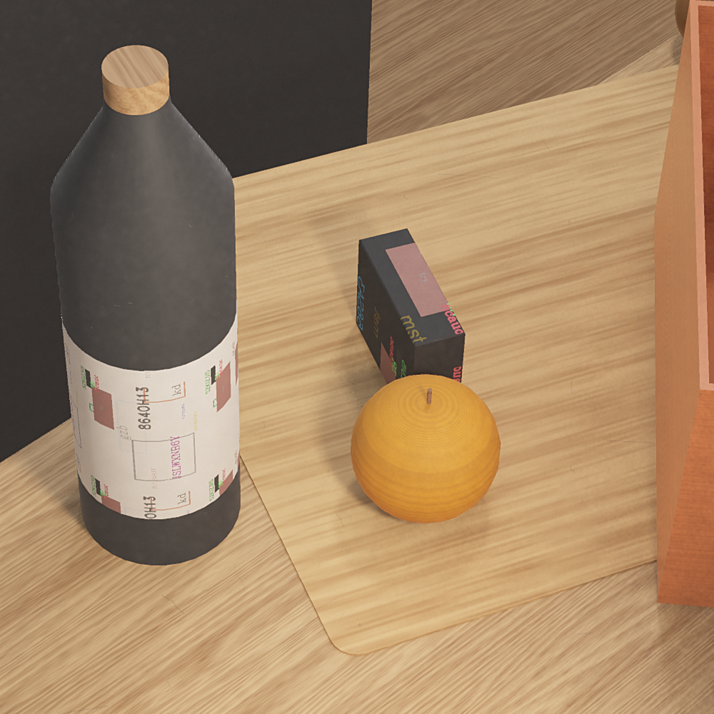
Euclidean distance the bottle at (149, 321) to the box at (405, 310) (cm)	21.5
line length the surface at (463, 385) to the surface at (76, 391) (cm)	21.5
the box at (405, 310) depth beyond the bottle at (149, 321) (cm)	17.3
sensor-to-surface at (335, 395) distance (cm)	132.0
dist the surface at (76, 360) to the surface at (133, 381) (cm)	3.4
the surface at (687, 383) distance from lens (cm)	115.9
